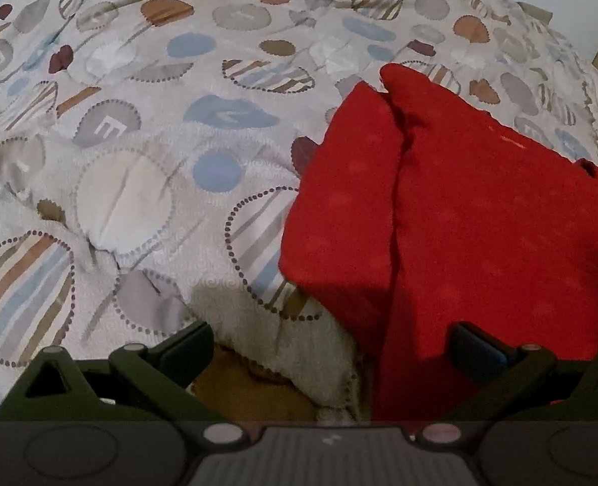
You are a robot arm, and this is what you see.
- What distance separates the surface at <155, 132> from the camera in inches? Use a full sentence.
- Relative to the camera, the surface at <155, 132> sits at a depth of 9.1 inches.
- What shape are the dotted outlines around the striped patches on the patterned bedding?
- They are rounded, roughly oval shapes.
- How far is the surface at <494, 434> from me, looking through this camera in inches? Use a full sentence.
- The distance from the camera to the surface at <494, 434> is 2.1 inches.
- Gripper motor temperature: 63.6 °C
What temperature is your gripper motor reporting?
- 63.6 °C
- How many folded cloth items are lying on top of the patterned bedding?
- There is one folded cloth item on the bedding.
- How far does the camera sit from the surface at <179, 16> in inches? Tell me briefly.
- The depth at the surface at <179, 16> is 13.3 inches.
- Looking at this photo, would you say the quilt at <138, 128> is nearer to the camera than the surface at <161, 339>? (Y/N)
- N
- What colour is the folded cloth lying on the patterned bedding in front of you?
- Bright red
